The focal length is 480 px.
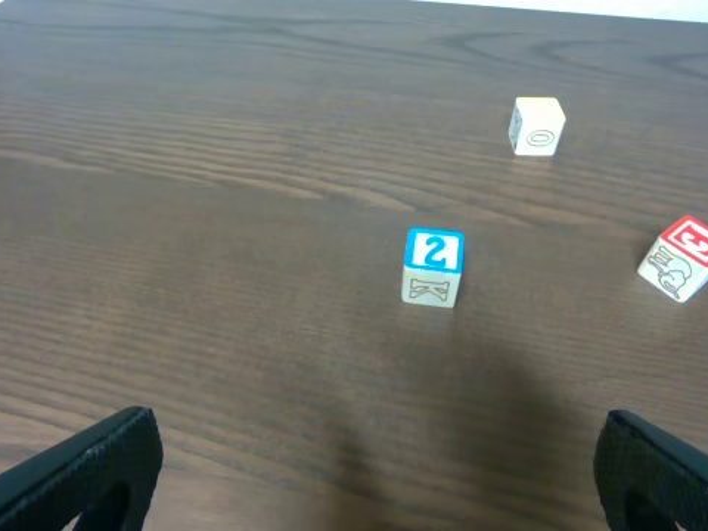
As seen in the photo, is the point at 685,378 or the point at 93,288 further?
the point at 93,288

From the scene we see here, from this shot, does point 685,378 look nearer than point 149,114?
Yes

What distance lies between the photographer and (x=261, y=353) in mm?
248

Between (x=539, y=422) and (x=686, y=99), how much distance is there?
0.340m

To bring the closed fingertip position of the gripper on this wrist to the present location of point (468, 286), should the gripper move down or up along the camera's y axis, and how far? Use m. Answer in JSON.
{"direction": "up", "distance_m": 0.022}

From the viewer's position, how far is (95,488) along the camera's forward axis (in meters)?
0.078

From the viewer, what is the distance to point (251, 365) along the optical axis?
24.4 cm

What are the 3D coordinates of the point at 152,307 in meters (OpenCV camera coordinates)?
(-0.111, 0.023, 0.269)

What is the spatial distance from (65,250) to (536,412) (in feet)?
0.935

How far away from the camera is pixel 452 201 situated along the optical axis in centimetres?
31.9

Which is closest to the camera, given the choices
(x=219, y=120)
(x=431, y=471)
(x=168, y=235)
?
(x=431, y=471)

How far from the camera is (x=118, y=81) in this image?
1.420ft

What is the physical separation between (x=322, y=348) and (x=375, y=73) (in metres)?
0.288

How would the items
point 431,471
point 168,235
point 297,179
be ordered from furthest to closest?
1. point 297,179
2. point 168,235
3. point 431,471

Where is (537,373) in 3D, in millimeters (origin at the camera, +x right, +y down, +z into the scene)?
(92, 54, 234)

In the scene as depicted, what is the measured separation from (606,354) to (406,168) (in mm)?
180

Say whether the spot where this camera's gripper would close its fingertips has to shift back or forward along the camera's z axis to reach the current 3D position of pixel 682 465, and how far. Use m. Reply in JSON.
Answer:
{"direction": "back", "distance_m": 0.027}

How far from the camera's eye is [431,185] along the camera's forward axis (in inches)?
12.97

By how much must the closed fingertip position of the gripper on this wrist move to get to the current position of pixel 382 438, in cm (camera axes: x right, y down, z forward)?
(1.0, 4.5, 12.2)

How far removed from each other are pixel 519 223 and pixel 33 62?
46.8 cm

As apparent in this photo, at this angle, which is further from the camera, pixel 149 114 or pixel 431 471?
pixel 149 114

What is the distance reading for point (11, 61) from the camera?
0.464 metres

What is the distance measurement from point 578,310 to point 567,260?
0.120 ft

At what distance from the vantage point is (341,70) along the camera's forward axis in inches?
17.26

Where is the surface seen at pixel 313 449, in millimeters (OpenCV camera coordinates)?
(-18, 82, 215)

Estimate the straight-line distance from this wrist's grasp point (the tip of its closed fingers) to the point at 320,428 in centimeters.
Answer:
13.4

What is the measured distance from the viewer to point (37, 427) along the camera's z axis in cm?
22.6
